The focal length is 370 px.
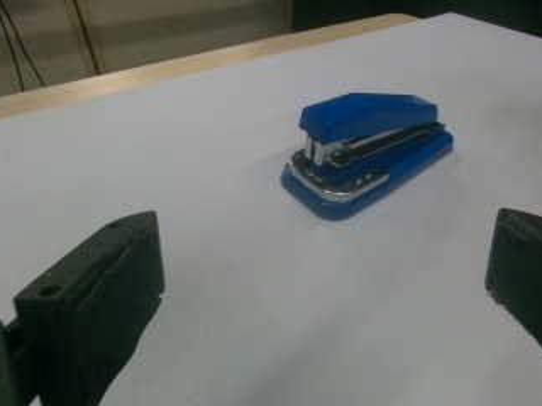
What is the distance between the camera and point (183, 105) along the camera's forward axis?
0.323 metres

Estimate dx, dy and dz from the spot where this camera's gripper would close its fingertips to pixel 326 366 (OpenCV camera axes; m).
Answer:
(0.008, 0.062, 0.041)

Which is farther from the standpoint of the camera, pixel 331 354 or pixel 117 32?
pixel 117 32

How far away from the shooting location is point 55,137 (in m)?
0.285

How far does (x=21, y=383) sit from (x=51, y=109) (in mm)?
318

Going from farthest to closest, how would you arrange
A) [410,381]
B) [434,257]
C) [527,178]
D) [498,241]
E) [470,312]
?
[527,178]
[434,257]
[470,312]
[410,381]
[498,241]

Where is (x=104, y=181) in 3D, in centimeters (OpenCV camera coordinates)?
(-10.9, -1.4, 24.6)

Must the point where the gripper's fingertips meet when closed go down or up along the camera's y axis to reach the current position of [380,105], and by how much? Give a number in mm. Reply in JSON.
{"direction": "up", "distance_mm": 65}

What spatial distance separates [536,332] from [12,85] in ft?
4.782

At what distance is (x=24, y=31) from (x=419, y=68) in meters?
1.241

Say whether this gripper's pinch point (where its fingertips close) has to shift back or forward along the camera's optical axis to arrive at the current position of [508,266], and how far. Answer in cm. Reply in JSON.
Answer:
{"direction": "back", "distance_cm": 3.0}

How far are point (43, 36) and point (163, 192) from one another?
1259mm

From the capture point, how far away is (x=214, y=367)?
15.4 cm

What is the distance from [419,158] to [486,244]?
0.076 metres

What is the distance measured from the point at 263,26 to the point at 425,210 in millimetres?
1652

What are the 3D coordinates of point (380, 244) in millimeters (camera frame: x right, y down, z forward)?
(62, 23, 205)

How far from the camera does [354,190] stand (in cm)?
21.6

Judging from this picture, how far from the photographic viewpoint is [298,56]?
0.412 m

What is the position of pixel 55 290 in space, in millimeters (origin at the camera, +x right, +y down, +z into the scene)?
(-36, 15, 63)

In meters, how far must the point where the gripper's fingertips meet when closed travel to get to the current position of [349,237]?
0.101

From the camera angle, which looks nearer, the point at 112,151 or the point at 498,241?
the point at 498,241

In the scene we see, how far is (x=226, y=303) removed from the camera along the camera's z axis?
0.177m

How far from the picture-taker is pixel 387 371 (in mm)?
152

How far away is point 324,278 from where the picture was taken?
0.187m

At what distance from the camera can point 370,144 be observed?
23.3 centimetres

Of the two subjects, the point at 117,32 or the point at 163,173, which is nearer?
the point at 163,173

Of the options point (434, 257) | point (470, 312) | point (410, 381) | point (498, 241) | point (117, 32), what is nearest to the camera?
point (498, 241)
